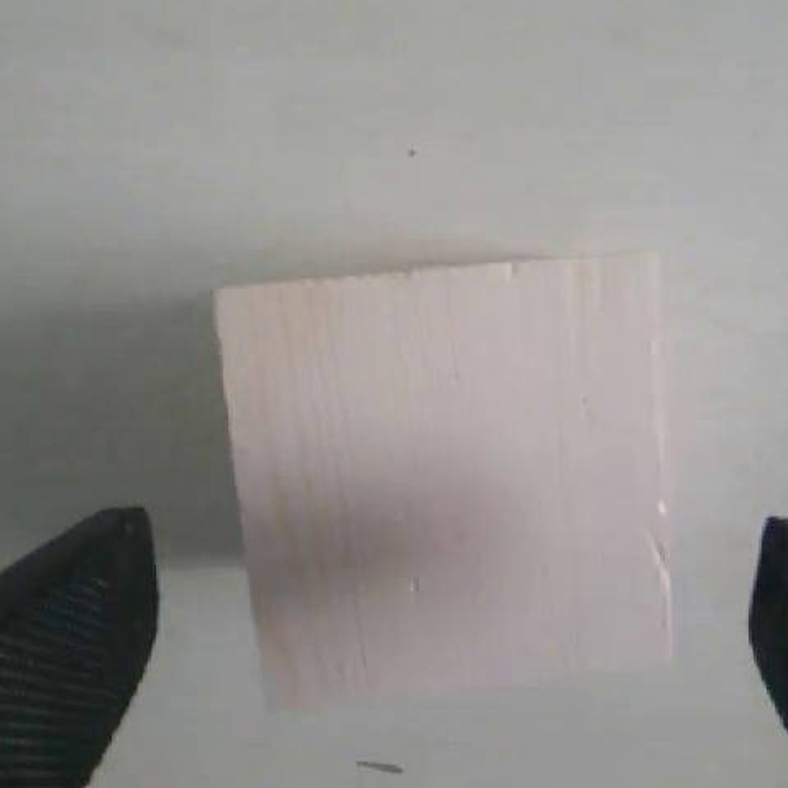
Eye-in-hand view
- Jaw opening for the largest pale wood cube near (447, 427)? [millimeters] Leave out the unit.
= 78
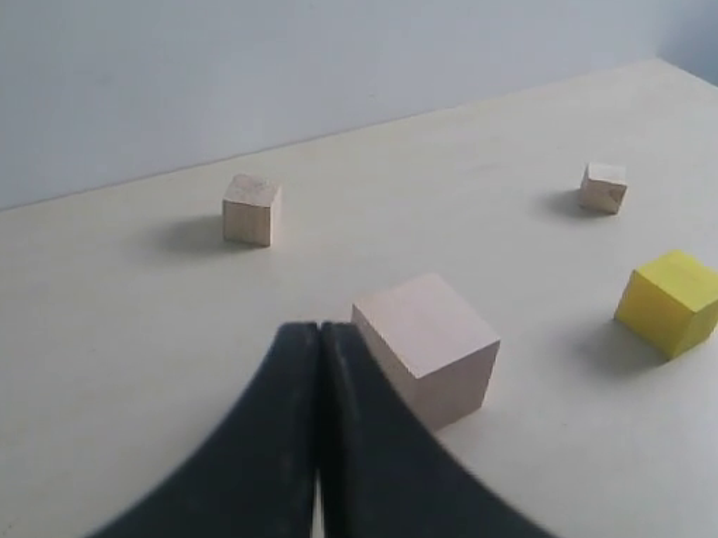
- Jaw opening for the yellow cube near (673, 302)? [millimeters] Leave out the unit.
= 81
